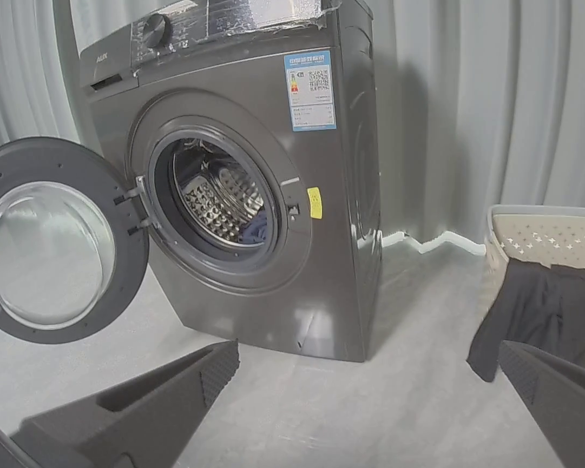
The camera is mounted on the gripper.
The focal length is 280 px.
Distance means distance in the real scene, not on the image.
Point <493, 35> and point <189, 122>: distance? Round it.
86 centimeters.
If I'm looking through this camera, how far away is point <119, 103>? Round it.
51 centimeters.
is point <189, 122> nearer to camera compared to point <493, 35>
(Y/N)
Y.
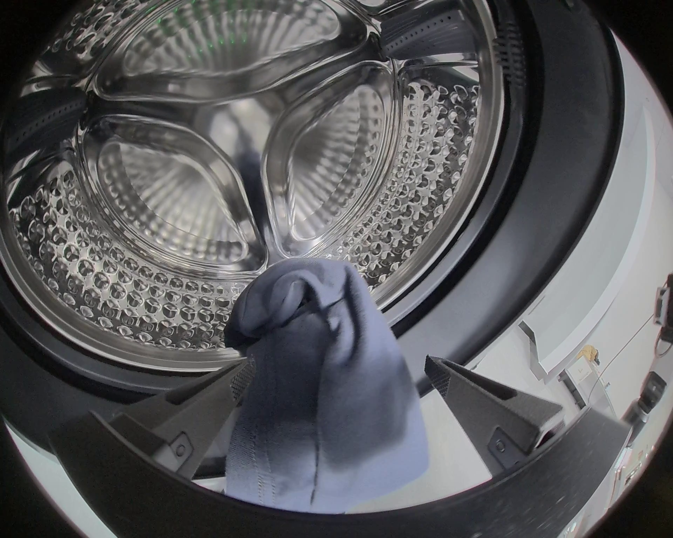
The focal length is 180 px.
Point <191, 241> and point <223, 282>: distance? Round it.
9 centimeters.
If I'm looking through this camera, how far away is point <236, 234>? Round it.
27 centimeters.
is point <287, 162> nearer to camera compared to point <223, 282>
(Y/N)
Y.
